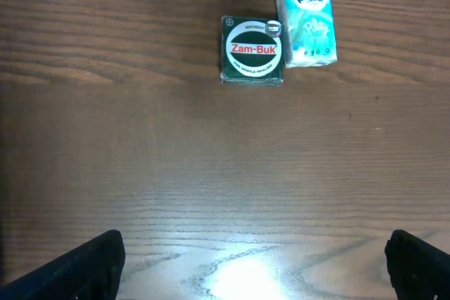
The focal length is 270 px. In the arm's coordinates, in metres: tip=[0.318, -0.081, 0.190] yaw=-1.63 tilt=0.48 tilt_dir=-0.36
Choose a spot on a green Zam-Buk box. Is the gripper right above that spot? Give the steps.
Green Zam-Buk box: at (252, 53)
Spot straight below the gripper: (224, 181)
Gap right in the image ≈ 0.025 m
Gap up in the image ≈ 0.131 m
Image right, in the arm's axes = (cos(yaw), sin(yaw)) = (cos(-1.63), sin(-1.63)) = (-0.059, -0.998)
Image up, in the arm's axes = (-sin(yaw), cos(yaw)) = (0.998, -0.059)
Move = gap right × image right + gap up × image up = 0.025 × (-0.059, -0.998) + 0.131 × (0.998, -0.059) = (0.129, -0.033) m
Goal = tip + move = (0.318, -0.081) + (0.129, -0.033) = (0.447, -0.114) m
Length of the move = √(0.129² + (-0.033)²) = 0.133 m
Lined up (within 0.02 m)? 0.133 ≥ 0.02, so no
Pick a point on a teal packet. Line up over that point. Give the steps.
Teal packet: at (306, 15)
Spot straight below the gripper: (224, 181)
Gap right in the image ≈ 0.077 m
Gap up in the image ≈ 0.168 m
Image right, in the arm's axes = (cos(yaw), sin(yaw)) = (cos(-1.63), sin(-1.63)) = (-0.059, -0.998)
Image up, in the arm's axes = (-sin(yaw), cos(yaw)) = (0.998, -0.059)
Move = gap right × image right + gap up × image up = 0.077 × (-0.059, -0.998) + 0.168 × (0.998, -0.059) = (0.163, -0.087) m
Goal = tip + move = (0.318, -0.081) + (0.163, -0.087) = (0.481, -0.168) m
Length of the move = √(0.163² + (-0.087)²) = 0.185 m
Lined up to begin with (within 0.02 m)? 0.185 ≥ 0.02, so no
